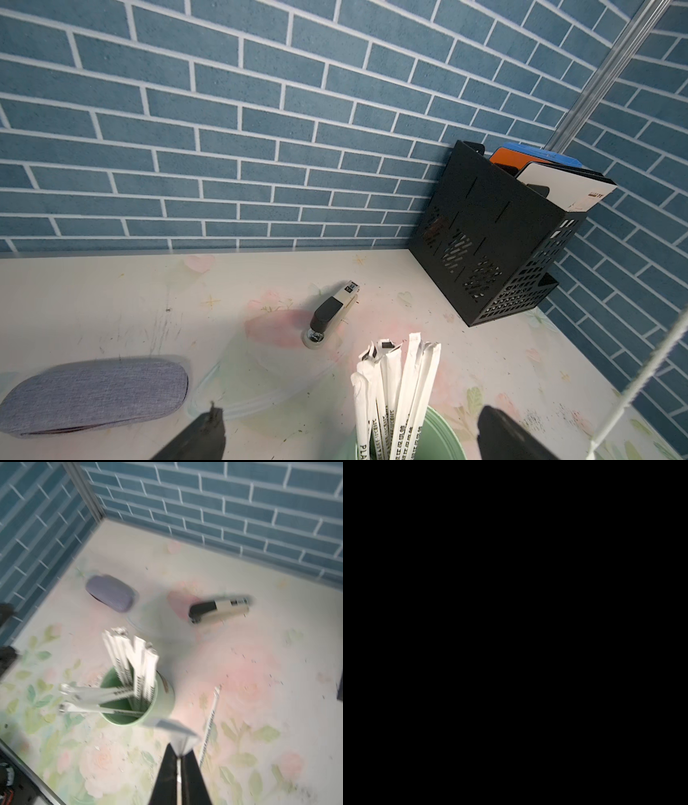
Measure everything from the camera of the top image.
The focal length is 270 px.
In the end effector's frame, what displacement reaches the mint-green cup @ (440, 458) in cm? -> It needs 8.0 centimeters to the right, 16.5 centimeters down and 7.7 centimeters forward.
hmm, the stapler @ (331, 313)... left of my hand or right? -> The stapler @ (331, 313)? left.
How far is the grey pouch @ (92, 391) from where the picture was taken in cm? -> 30.1 centimeters or so.
